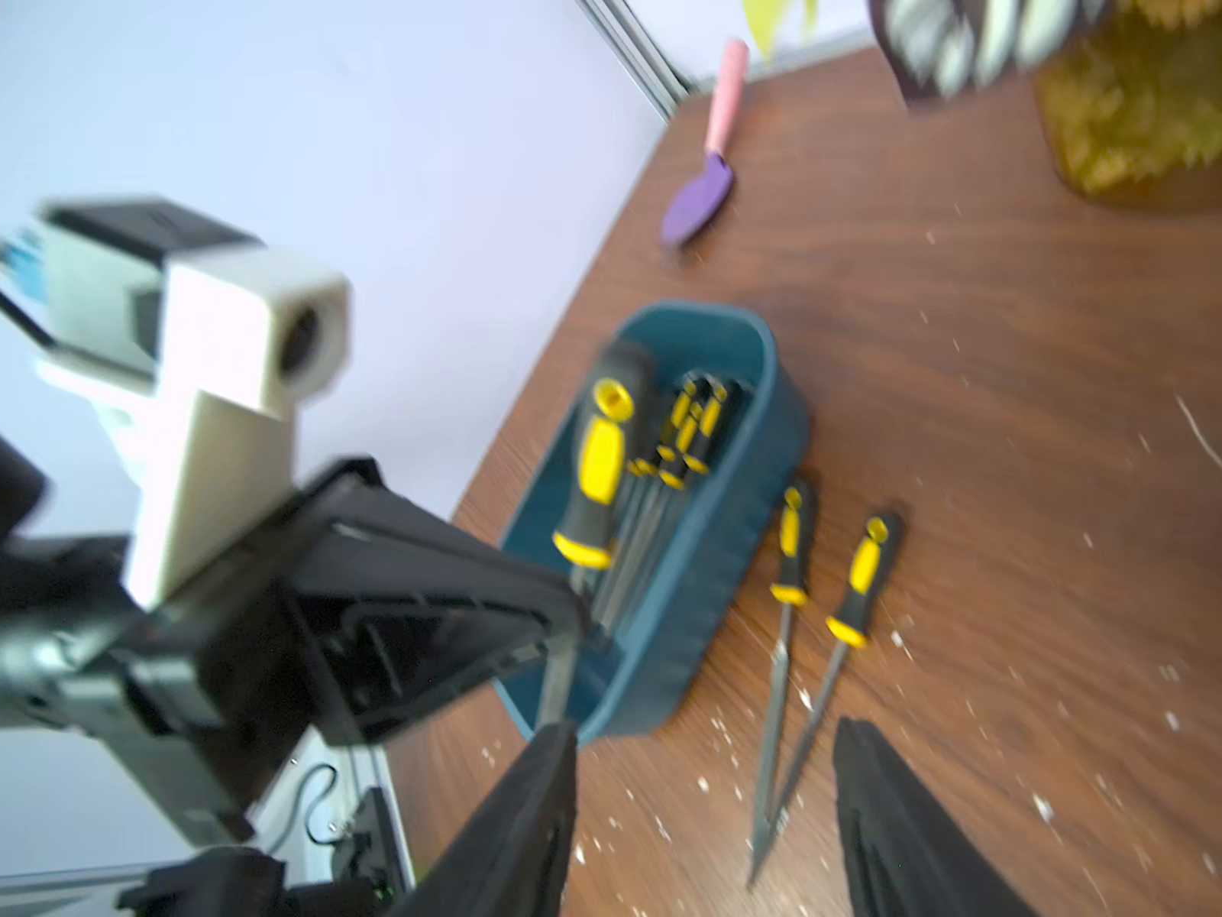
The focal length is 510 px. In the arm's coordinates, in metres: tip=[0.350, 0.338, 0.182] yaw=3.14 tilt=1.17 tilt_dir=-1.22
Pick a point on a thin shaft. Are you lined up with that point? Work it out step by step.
Thin shaft: pixel (840, 651)
Spot straight below the gripper: (956, 796)
Error right in the picture ~ -0.036 m
Error up in the picture ~ 0.057 m
Picture right, in the arm's axes = (cos(yaw), sin(yaw)) = (cos(3.14), sin(3.14)) = (-1.000, 0.002)
Picture up, in the arm's axes = (-sin(yaw), cos(yaw)) = (-0.002, -1.000)
Move = error right * picture right + error up * picture up = -0.036 * (-1.000, 0.002) + 0.057 * (-0.002, -1.000) = (0.036, -0.057) m
Goal = tip + move = (0.350, 0.338) + (0.036, -0.057) = (0.386, 0.281) m
Length of the move = sqrt(0.036**2 + (-0.057)**2) = 0.067 m
Lined up (within 0.02 m)? 0.067 >= 0.02, so no
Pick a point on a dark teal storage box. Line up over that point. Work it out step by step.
Dark teal storage box: pixel (632, 679)
Spot straight below the gripper: (956, 796)
Error right in the picture ~ -0.118 m
Error up in the picture ~ 0.045 m
Picture right, in the arm's axes = (cos(yaw), sin(yaw)) = (cos(3.14), sin(3.14)) = (-1.000, 0.002)
Picture up, in the arm's axes = (-sin(yaw), cos(yaw)) = (-0.002, -1.000)
Move = error right * picture right + error up * picture up = -0.118 * (-1.000, 0.002) + 0.045 * (-0.002, -1.000) = (0.118, -0.045) m
Goal = tip + move = (0.350, 0.338) + (0.118, -0.045) = (0.468, 0.293) m
Length of the move = sqrt(0.118**2 + (-0.045)**2) = 0.126 m
Lined up before the move (within 0.02 m)? 0.126 >= 0.02, so no
